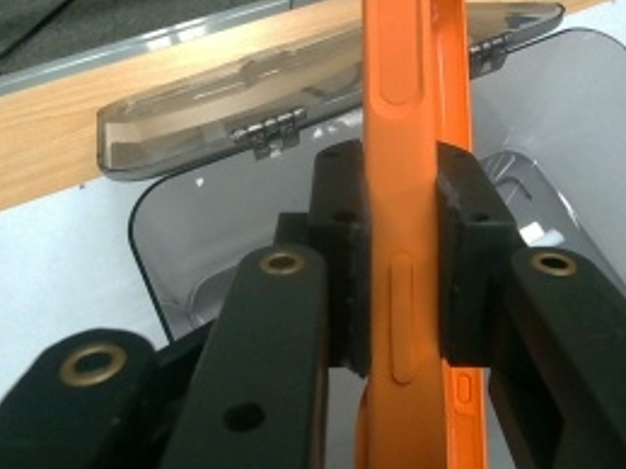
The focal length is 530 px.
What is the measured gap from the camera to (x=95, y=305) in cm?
27.3

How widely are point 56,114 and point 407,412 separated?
0.336m

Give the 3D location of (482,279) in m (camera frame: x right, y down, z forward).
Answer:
(0.027, 0.007, 0.083)

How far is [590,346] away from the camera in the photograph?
2.35 inches

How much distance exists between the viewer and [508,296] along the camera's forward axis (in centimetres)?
7.8

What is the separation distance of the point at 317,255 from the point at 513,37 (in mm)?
193

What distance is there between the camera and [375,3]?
101 millimetres

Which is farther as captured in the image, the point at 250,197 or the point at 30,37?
the point at 30,37

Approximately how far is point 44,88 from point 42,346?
18.4cm

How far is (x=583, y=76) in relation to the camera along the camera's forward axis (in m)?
0.251

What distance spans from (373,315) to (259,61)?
311mm

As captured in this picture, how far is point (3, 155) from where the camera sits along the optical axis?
333 millimetres

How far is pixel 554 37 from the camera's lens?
0.234 meters

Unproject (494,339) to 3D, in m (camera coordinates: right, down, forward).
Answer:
(0.030, 0.017, 0.084)

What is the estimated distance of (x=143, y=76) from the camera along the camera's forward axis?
0.363 metres

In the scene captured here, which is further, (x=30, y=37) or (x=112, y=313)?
(x=30, y=37)

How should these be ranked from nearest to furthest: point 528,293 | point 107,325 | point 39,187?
point 528,293, point 107,325, point 39,187

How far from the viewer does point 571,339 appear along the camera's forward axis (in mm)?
61

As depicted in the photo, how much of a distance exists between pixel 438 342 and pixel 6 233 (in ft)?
0.891

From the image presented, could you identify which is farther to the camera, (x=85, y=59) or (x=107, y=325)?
(x=85, y=59)

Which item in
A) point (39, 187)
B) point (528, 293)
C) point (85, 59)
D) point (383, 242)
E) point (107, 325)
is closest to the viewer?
point (528, 293)

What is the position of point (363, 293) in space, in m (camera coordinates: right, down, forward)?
(0.009, 0.010, 0.088)
